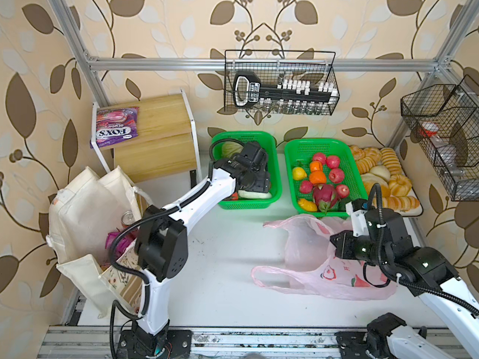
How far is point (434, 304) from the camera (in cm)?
46.2
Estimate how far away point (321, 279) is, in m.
0.696
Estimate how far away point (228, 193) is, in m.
0.640
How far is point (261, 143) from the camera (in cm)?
116.4
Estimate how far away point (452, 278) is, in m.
0.473
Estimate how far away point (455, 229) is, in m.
0.880
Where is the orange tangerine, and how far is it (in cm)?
(317, 177), 106.2 cm
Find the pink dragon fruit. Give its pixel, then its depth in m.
(325, 196), 0.967 m
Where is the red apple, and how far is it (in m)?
(337, 176), 1.068 m
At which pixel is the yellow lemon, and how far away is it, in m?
(298, 173), 1.091 m
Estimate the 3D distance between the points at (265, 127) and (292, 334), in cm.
76.9
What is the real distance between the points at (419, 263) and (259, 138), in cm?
79.7
